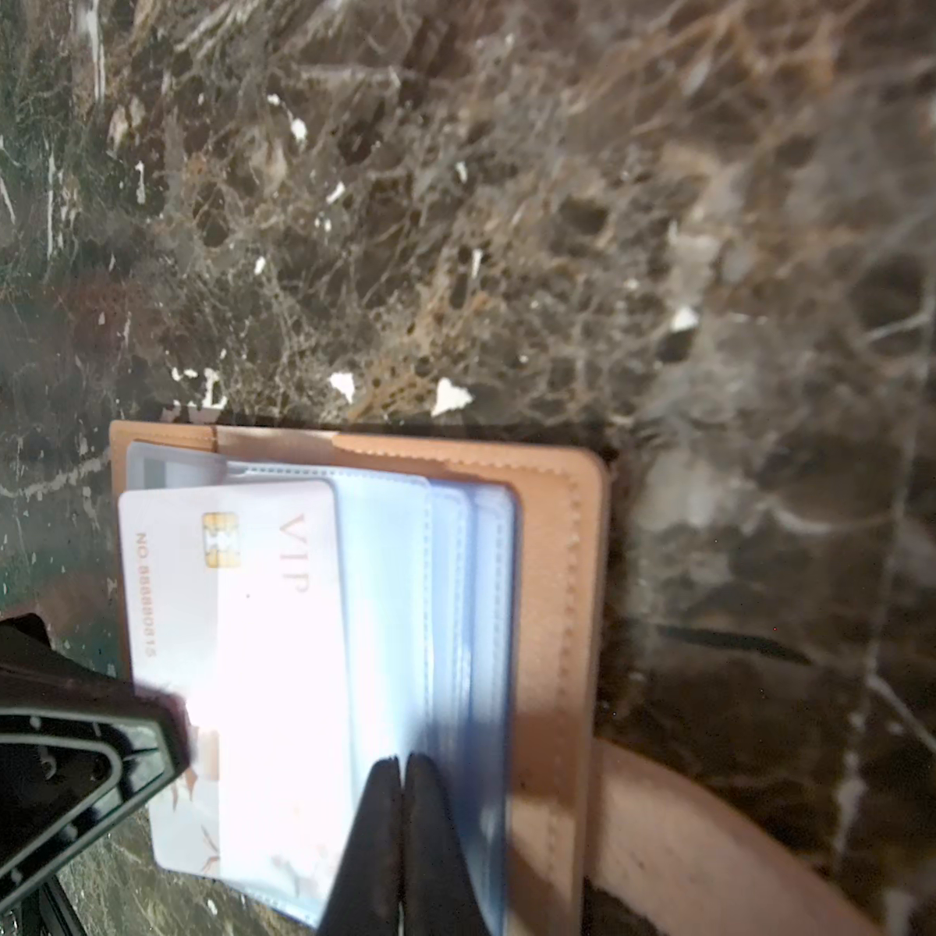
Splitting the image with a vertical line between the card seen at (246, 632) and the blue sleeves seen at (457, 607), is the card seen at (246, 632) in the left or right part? left
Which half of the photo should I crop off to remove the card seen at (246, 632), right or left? left
